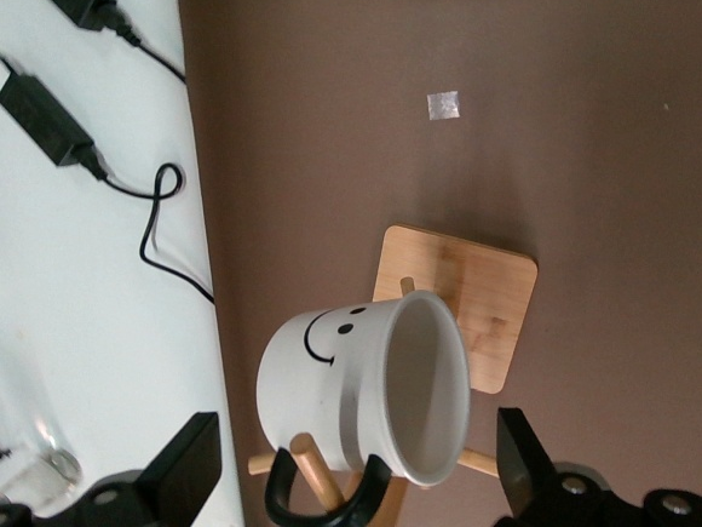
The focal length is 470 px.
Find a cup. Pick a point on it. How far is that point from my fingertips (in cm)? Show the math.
Where the fingertips would meet: pixel (361, 419), depth: about 16.4 cm
Cup: pixel (351, 389), depth: about 20.4 cm
Forward = object depth - fingertip depth = 20.4 - 16.4 = 4.0 cm
Right of the fingertips: about -0.7 cm
Down from the fingertips: about 0.2 cm
Total distance = sqrt(forward^2 + right^2 + down^2) = sqrt(4.0^2 + (-0.7)^2 + 0.2^2) = 4.1 cm
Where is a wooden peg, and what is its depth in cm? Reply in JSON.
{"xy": [310, 470], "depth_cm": 18.2}
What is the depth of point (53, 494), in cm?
77.0
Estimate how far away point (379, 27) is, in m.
0.45
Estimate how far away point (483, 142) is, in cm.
45.1
